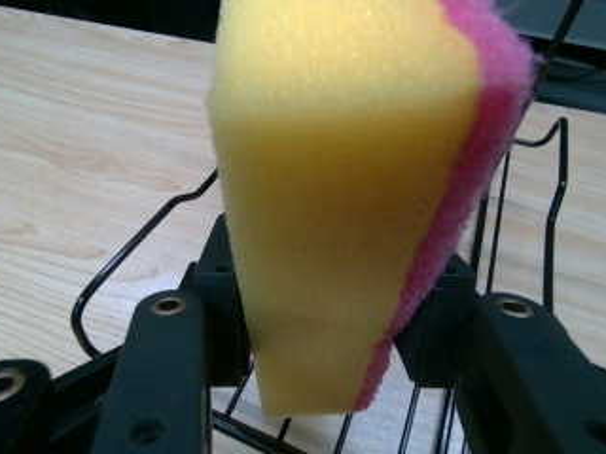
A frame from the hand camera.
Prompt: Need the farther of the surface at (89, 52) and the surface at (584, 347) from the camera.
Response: The surface at (89, 52) lies farther out.

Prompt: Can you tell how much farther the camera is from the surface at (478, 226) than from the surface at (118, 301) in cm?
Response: The surface at (478, 226) is 3.6 cm farther back.

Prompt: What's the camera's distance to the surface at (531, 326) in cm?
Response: Looks like 6.9 cm.

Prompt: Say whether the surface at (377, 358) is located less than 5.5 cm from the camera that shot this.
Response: no

